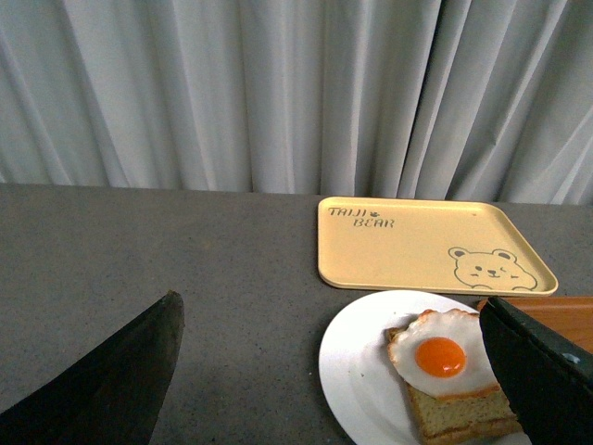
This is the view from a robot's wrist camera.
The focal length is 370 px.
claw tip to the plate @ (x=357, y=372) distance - 11 inches
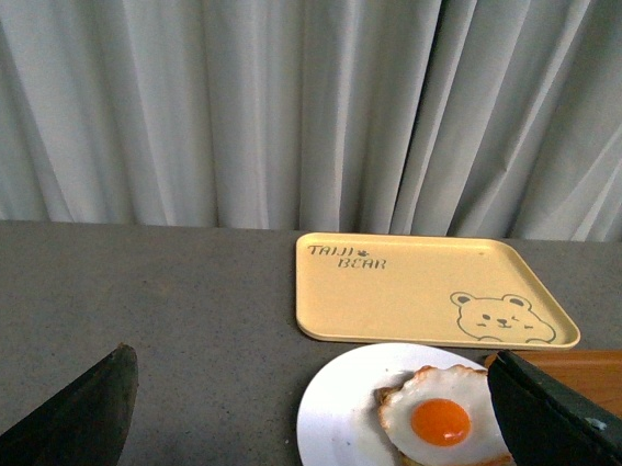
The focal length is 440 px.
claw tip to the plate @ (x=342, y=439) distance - 11 inches
